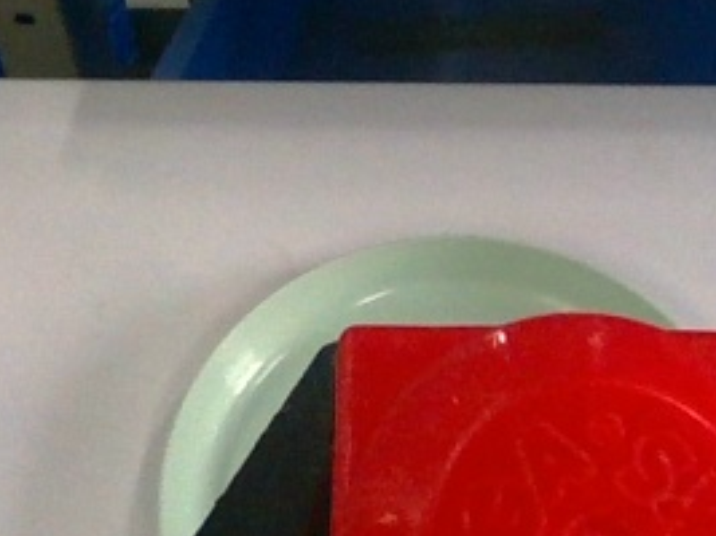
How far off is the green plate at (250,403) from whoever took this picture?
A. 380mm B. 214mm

A

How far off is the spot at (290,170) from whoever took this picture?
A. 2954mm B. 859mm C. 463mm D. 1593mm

C

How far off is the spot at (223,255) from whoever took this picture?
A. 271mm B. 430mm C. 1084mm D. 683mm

B

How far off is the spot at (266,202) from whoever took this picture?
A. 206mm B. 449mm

B

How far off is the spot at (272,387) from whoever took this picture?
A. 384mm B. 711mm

A

